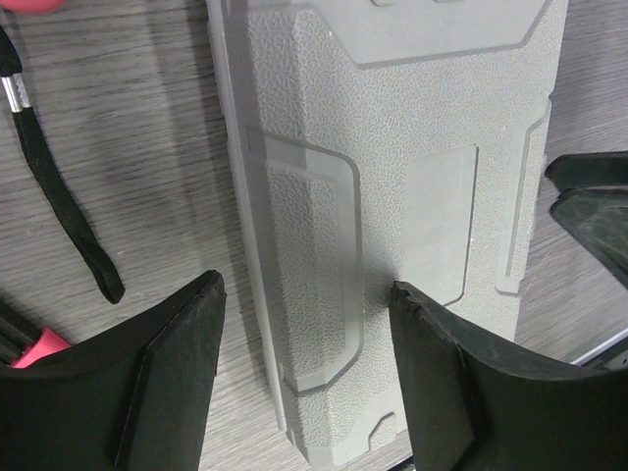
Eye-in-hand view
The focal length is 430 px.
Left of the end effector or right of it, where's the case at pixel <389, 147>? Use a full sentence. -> In this image, the case at pixel <389, 147> sits on the gripper's right.
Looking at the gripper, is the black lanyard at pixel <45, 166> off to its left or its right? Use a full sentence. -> The black lanyard at pixel <45, 166> lies to the gripper's left.
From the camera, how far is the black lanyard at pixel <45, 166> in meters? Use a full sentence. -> From the viewpoint of this photo, the black lanyard at pixel <45, 166> is 0.126 m away.
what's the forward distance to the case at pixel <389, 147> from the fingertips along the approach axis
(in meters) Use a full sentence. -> The fingertips would draw level with the case at pixel <389, 147> after a forward move of 0.020 m.
